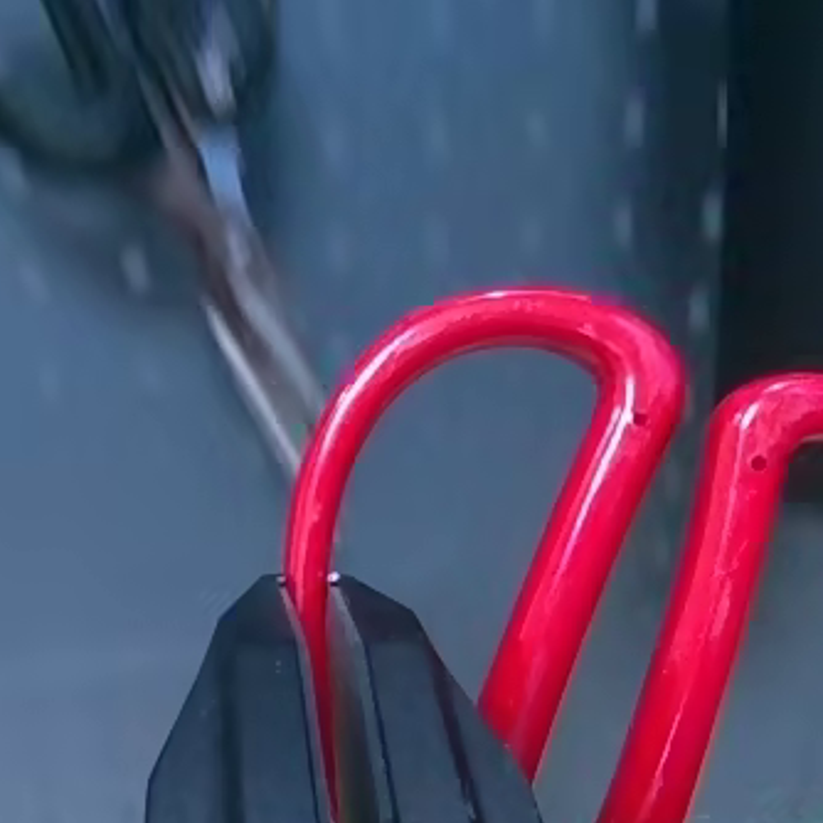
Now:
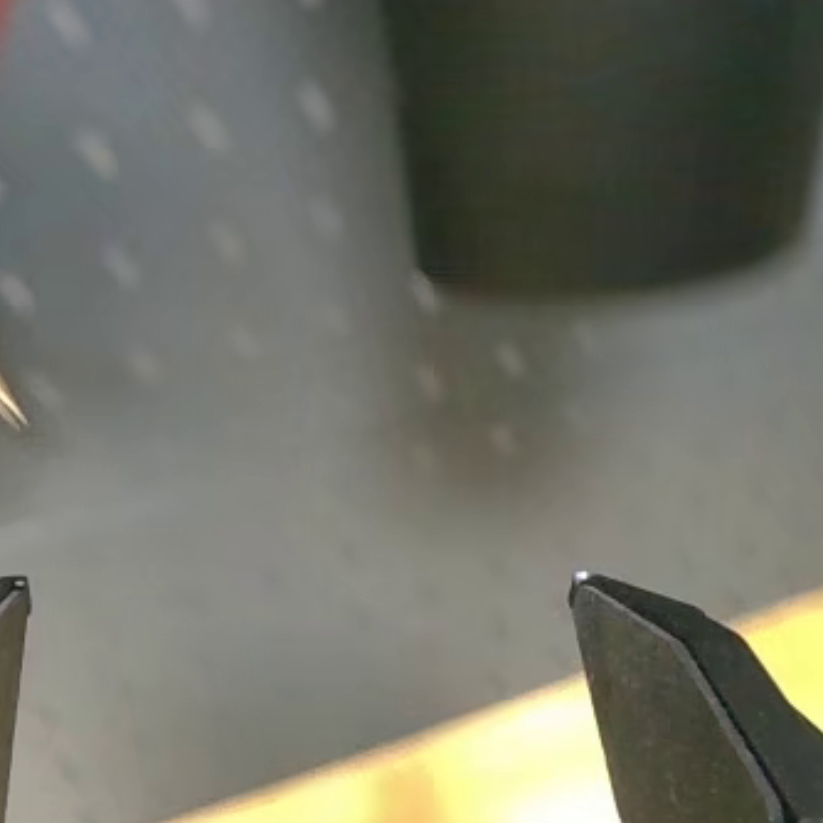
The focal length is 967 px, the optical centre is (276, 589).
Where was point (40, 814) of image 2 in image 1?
out of view
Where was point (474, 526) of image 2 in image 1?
hidden
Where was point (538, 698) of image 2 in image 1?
out of view
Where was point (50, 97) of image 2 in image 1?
hidden
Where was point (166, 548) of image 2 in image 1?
hidden
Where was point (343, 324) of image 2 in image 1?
hidden
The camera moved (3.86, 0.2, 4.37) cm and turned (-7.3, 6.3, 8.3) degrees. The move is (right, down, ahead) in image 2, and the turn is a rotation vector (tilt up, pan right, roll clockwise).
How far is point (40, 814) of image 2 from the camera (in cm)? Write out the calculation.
Match in image 1: out of view, so can't triangulate
Depth ≈ 28.0 cm
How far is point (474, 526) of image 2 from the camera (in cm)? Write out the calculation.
Match in image 1: hidden, so can't triangulate
Depth ≈ 26.9 cm
